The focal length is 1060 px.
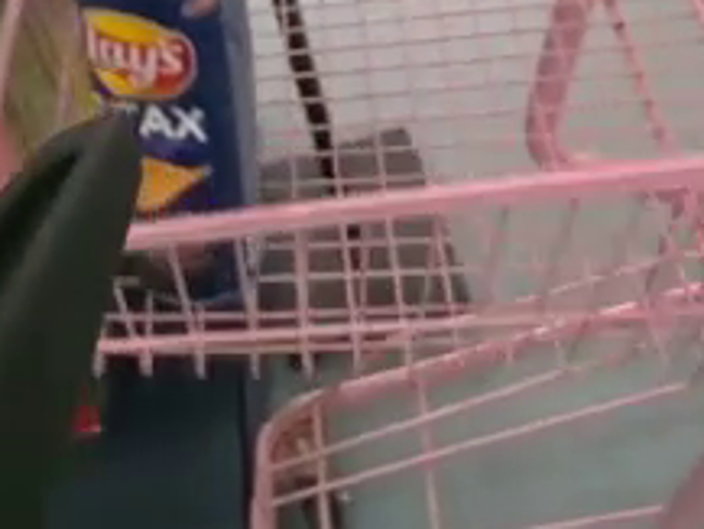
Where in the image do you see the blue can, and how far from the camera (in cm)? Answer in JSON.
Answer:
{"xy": [157, 73], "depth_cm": 42.8}

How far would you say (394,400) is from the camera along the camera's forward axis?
3.795ft

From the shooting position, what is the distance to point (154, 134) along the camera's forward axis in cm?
45.7

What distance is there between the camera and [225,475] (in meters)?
1.03

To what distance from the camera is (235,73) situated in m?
0.45

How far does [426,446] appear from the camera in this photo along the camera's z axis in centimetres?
112.8
